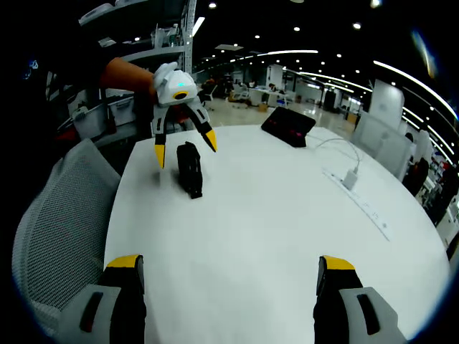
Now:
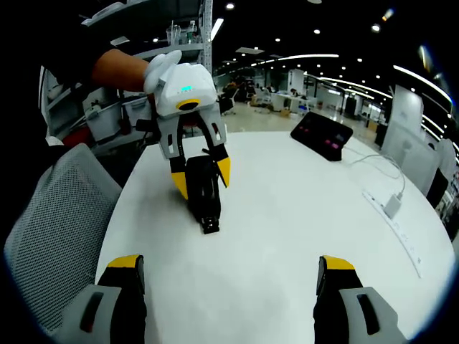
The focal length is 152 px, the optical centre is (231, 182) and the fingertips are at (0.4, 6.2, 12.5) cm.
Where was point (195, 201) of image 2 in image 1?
[184, 175]
